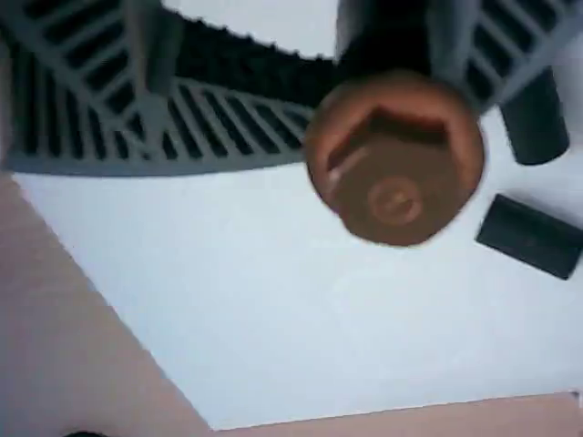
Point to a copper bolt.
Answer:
(393, 158)

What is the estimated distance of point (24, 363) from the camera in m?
0.20

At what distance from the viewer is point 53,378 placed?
0.20 metres

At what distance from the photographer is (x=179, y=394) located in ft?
0.73
